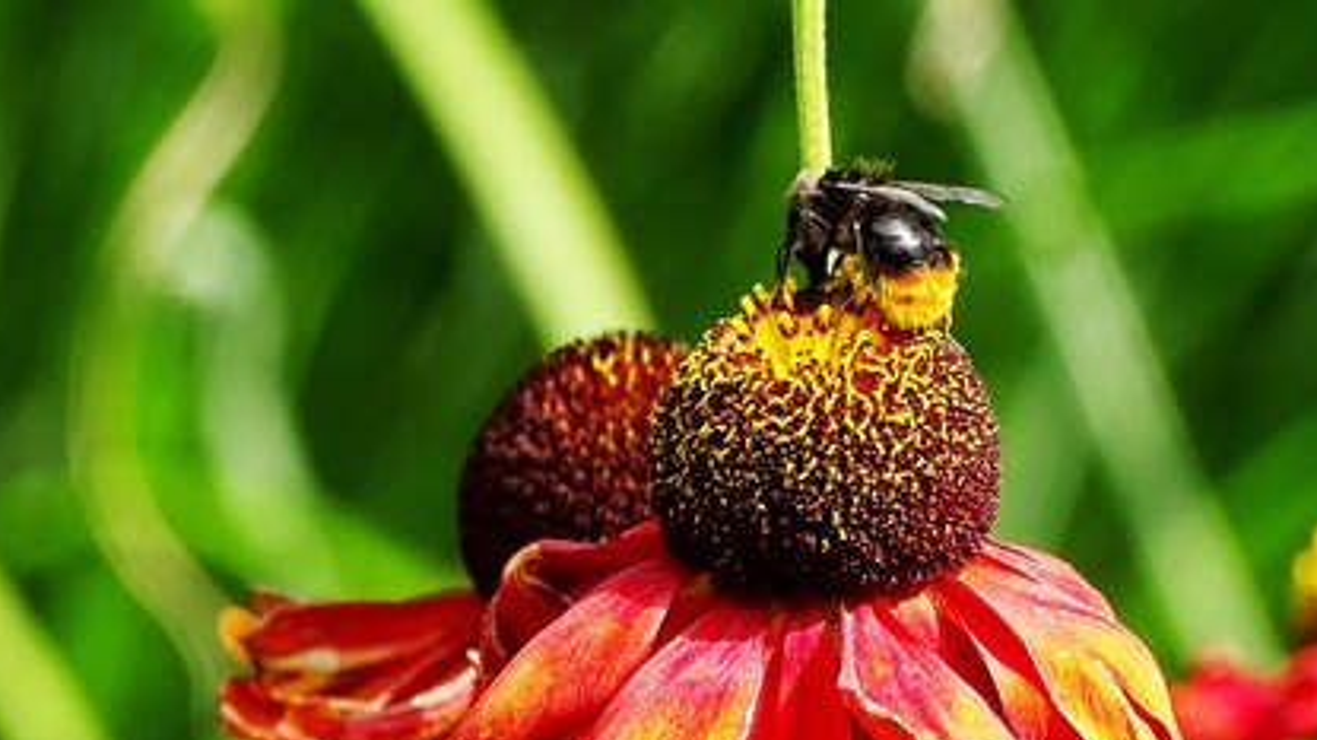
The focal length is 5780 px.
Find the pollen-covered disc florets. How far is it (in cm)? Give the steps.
Location: (823, 452)
Endpoints: (655, 443), (998, 465)
Apparent size = sqrt((998 - 655)^2 + (465 - 443)^2) = 344 px
Real size ≈ 1.9 cm
Distance = focal length * real size / apparent size = 5780 * 1.9 / 344 = 31.9 cm
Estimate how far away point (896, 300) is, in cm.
33.0
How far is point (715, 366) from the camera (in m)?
0.327
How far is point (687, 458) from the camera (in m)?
0.325
